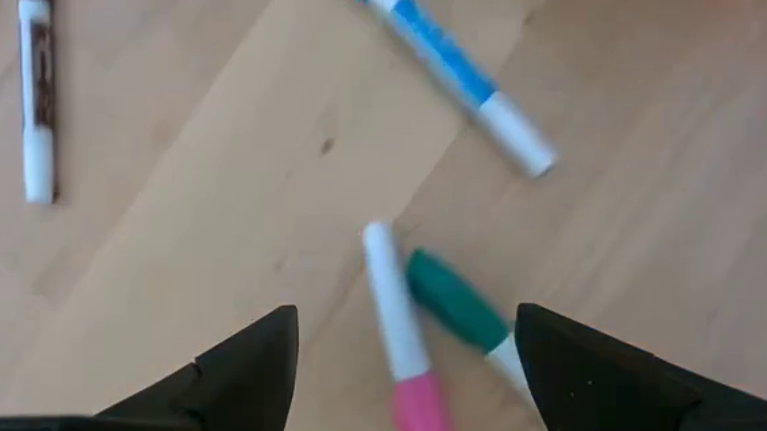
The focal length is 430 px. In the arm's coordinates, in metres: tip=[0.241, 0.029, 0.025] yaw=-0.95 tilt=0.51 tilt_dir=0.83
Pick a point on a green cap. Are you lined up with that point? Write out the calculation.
Green cap: at (444, 294)
Going straight down, the gripper lands at: (406, 317)
Error right in the picture ≈ 0.012 m
Error up in the picture ≈ 0.006 m
Picture right, in the arm's axes = (cos(yaw), sin(yaw)) = (cos(-0.95), sin(-0.95)) = (0.582, -0.813)
Picture up, in the arm's axes = (-sin(yaw), cos(yaw)) = (0.813, 0.582)
Move = error right * picture right + error up * picture up = 0.012 * (0.582, -0.813) + 0.006 * (0.813, 0.582) = (0.012, -0.006) m
Target = tip + move = (0.241, 0.029) + (0.012, -0.006) = (0.253, 0.023) m
Distance to move = sqrt(0.012^2 + (-0.006)^2) = 0.013 m
Lined up (within 0.02 m)? 0.013 < 0.02, so yes
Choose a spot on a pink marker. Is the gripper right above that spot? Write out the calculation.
Pink marker: at (420, 418)
Going straight down, the gripper lands at: (406, 317)
Error right in the picture ≈ 0.004 m
Error up in the picture ≈ -0.031 m
Picture right, in the arm's axes = (cos(yaw), sin(yaw)) = (cos(-0.95), sin(-0.95)) = (0.582, -0.813)
Picture up, in the arm's axes = (-sin(yaw), cos(yaw)) = (0.813, 0.582)
Move = error right * picture right + error up * picture up = 0.004 * (0.582, -0.813) + (-0.031) * (0.813, 0.582) = (-0.023, -0.021) m
Target = tip + move = (0.241, 0.029) + (-0.023, -0.021) = (0.218, 0.008) m
Distance to move = sqrt((-0.023)^2 + (-0.021)^2) = 0.031 m
Lined up (within 0.02 m)? 0.031 >= 0.02, so no
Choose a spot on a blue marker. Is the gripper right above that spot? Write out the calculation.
Blue marker: at (498, 114)
Going straight down, the gripper lands at: (406, 317)
Error right in the picture ≈ 0.032 m
Error up in the picture ≈ 0.065 m
Picture right, in the arm's axes = (cos(yaw), sin(yaw)) = (cos(-0.95), sin(-0.95)) = (0.582, -0.813)
Picture up, in the arm's axes = (-sin(yaw), cos(yaw)) = (0.813, 0.582)
Move = error right * picture right + error up * picture up = 0.032 * (0.582, -0.813) + 0.065 * (0.813, 0.582) = (0.071, 0.012) m
Target = tip + move = (0.241, 0.029) + (0.071, 0.012) = (0.312, 0.041) m
Distance to move = sqrt(0.071^2 + 0.012^2) = 0.072 m
Lined up (within 0.02 m)? 0.072 >= 0.02, so no
